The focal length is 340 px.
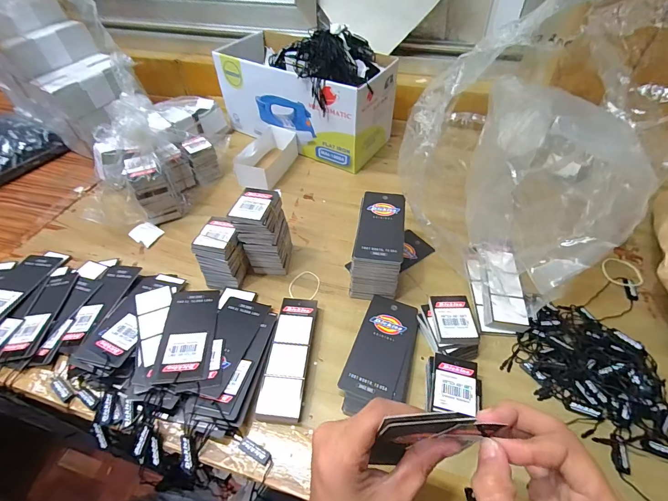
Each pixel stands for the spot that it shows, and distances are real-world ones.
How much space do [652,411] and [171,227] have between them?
56.1 centimetres

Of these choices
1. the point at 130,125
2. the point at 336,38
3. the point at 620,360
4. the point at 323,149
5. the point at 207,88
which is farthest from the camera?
the point at 207,88

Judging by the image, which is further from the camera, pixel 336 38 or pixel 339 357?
pixel 336 38

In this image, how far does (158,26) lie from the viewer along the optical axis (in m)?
0.71

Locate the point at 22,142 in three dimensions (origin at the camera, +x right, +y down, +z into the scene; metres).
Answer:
(-0.527, -0.182, 0.578)

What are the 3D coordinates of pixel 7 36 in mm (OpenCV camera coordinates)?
(-446, -292, 466)

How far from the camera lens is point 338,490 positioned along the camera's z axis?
17.7 centimetres

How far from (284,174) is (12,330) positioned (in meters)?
0.38

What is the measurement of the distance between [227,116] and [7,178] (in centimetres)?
37.2

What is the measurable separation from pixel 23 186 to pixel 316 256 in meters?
0.53

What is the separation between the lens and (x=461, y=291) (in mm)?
388

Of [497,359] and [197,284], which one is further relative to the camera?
[197,284]

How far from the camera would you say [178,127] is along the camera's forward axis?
535 millimetres

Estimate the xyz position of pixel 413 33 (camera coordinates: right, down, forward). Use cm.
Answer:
(13.9, -37.9, 59.6)

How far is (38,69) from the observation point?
0.51 m

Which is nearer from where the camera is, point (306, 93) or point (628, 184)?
point (628, 184)

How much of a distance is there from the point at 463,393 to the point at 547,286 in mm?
118

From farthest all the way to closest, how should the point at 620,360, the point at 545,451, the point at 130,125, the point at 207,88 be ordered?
the point at 207,88 > the point at 130,125 > the point at 620,360 > the point at 545,451

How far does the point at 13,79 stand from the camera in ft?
1.82

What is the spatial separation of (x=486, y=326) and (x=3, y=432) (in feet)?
4.67

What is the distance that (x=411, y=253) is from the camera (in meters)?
0.43

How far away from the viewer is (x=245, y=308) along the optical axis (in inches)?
14.60

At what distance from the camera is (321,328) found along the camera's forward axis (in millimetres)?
365
